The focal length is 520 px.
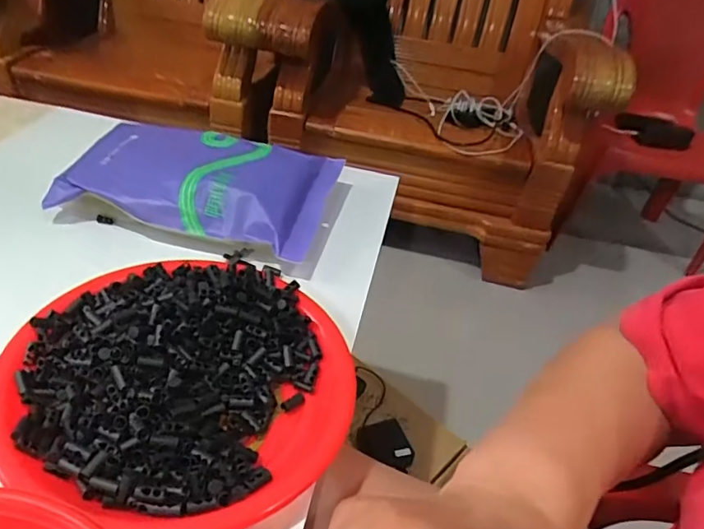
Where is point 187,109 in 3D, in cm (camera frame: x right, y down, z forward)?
(-40.6, -37.8, 127.5)

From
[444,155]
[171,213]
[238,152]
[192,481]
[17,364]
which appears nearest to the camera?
[192,481]

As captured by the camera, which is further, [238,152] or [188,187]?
[238,152]

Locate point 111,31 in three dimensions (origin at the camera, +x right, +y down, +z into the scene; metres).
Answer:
(-0.790, -0.757, 1.705)

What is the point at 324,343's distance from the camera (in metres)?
0.427

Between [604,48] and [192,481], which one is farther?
[604,48]

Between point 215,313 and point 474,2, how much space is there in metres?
1.438

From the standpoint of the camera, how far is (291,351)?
0.422 metres

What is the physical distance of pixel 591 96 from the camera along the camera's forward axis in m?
1.143

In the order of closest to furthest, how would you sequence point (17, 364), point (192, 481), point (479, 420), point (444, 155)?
point (192, 481), point (17, 364), point (444, 155), point (479, 420)

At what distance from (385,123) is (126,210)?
93.1 cm

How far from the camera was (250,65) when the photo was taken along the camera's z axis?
1.204 meters

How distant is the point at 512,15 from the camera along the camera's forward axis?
65.20 inches

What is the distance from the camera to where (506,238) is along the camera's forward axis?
1.342 metres

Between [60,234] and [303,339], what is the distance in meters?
0.313

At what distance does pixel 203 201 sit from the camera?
52.6 cm

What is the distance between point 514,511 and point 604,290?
158.1 cm

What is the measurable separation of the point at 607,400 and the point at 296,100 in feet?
3.532

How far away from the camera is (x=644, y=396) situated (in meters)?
0.292

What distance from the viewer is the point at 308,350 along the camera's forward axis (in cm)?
42.5

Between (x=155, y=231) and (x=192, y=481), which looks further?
(x=155, y=231)

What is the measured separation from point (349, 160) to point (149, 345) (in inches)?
39.58

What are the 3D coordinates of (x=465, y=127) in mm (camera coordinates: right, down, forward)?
(270, -328, 1317)
